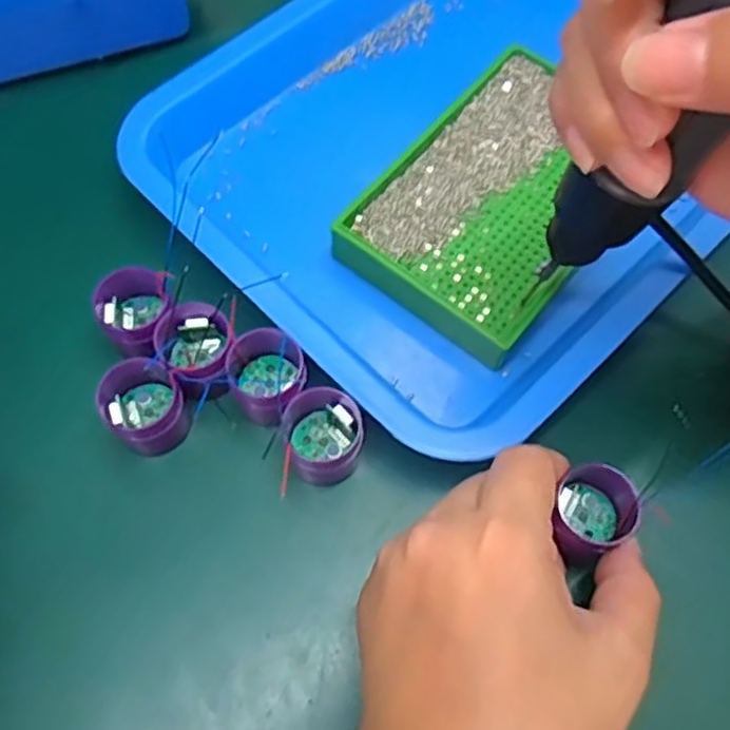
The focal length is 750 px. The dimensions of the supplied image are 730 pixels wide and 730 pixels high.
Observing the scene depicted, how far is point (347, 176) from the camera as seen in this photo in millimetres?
355

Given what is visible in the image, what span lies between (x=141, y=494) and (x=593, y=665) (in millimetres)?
178

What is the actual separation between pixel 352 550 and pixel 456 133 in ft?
0.62

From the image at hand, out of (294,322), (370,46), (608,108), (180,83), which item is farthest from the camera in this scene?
(370,46)

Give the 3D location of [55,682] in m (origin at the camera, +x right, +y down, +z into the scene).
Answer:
(-0.111, 0.113, 0.267)

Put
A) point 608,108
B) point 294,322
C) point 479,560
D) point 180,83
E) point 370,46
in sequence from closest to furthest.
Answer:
point 608,108 → point 479,560 → point 294,322 → point 180,83 → point 370,46

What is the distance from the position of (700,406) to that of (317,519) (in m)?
0.17

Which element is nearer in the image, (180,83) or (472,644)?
(472,644)

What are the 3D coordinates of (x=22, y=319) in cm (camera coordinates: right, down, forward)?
(-14.9, -2.0, 32.4)

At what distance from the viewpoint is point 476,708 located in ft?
0.65

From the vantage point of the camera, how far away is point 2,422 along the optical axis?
30.1 cm

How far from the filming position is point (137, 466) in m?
0.30

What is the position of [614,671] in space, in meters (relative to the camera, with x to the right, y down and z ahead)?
(0.071, 0.088, 0.213)

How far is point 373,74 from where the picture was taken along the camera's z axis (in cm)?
37.9

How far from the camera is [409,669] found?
21.2cm

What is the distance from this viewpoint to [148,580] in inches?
11.10

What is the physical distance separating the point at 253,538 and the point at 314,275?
11.4cm

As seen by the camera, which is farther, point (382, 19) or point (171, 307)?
point (382, 19)

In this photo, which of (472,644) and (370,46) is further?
(370,46)

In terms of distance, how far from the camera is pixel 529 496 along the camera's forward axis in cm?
22.2

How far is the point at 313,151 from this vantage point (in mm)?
360

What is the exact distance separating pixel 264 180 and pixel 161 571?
0.590 feet

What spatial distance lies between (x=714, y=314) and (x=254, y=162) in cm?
21.8
